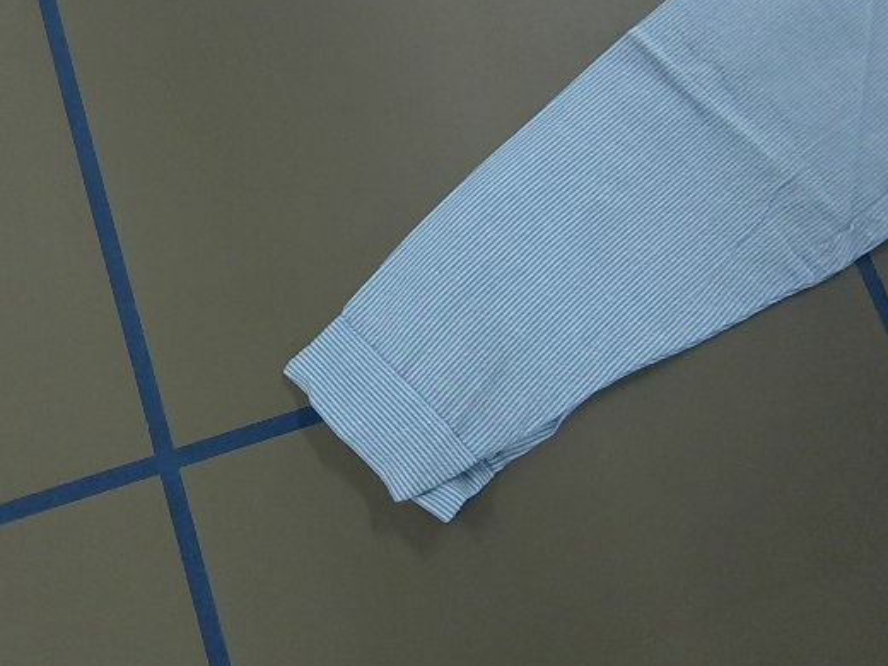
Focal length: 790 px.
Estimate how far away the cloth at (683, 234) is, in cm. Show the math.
Actual size ≈ 16.2 cm
Opposite edges: (570, 86), (746, 316)
Size in the image = √((746 - 570)² + (316 - 86)²) = 290 px
Distance from the camera = focal length × actual size / size in the image = 790 × 16.2 / 290 = 44.1 cm
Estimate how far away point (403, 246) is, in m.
0.436
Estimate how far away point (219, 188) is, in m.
0.440
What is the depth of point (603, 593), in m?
0.402
